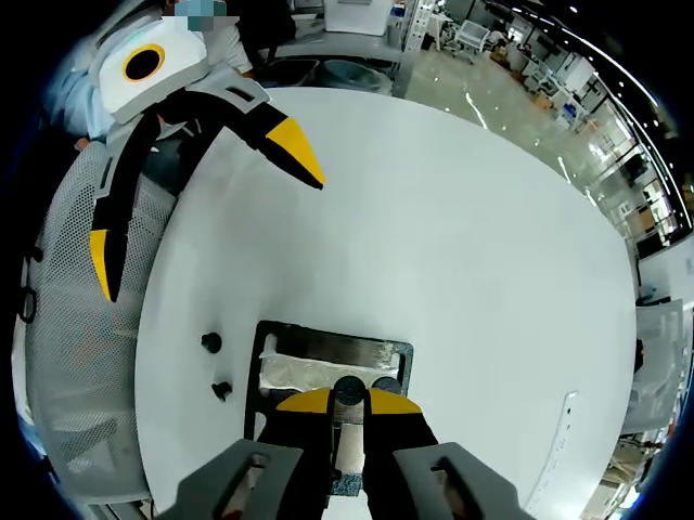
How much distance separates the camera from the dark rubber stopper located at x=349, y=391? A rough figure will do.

0.12 meters

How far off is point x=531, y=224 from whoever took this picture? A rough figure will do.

0.25 meters

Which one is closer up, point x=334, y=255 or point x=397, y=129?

point x=334, y=255

